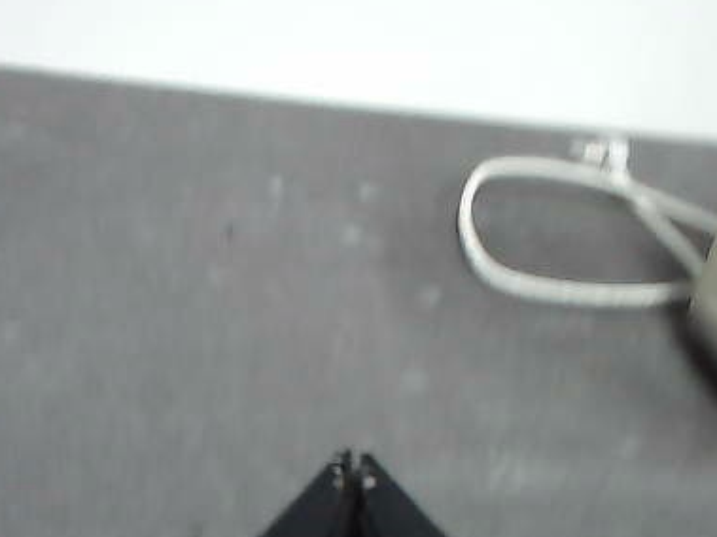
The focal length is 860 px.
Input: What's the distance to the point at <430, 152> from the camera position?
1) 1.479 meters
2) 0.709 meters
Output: 2
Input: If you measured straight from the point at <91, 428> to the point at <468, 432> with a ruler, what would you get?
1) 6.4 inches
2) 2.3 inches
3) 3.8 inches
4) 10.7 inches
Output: 1
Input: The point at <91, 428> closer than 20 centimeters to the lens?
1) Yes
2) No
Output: 2
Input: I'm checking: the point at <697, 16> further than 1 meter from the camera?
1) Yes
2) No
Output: 2
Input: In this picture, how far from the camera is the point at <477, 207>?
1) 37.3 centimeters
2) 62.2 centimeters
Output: 2
